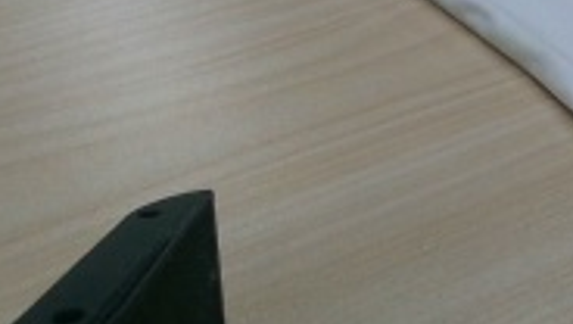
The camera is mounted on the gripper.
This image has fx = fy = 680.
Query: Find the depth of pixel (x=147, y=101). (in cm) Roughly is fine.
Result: 20
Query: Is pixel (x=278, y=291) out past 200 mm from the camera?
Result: no
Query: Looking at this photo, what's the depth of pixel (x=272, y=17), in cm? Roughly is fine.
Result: 22
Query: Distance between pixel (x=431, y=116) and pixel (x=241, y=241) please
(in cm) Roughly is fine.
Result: 6
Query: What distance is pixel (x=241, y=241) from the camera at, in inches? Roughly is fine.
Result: 6
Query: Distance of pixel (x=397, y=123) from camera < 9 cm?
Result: no
